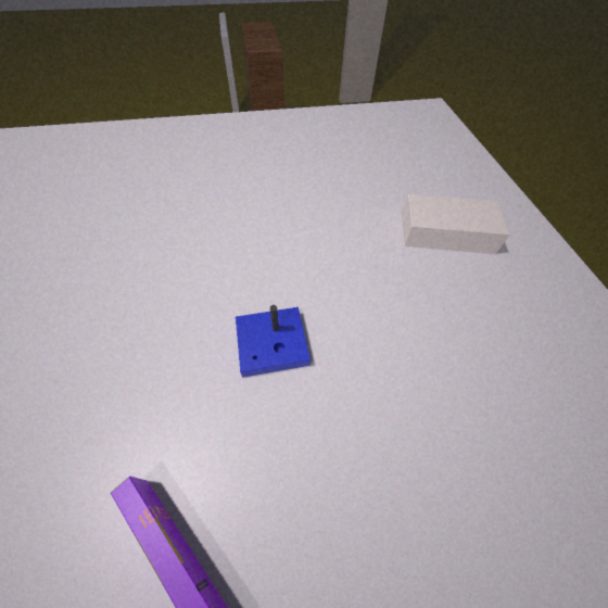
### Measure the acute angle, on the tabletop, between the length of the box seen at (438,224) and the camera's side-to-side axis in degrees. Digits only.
6

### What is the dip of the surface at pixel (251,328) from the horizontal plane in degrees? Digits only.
0

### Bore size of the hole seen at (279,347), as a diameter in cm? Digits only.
1

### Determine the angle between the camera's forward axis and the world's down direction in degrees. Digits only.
34

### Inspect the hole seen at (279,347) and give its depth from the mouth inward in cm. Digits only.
1

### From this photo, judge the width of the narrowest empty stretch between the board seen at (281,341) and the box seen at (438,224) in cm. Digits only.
16

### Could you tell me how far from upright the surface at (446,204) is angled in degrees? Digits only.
90

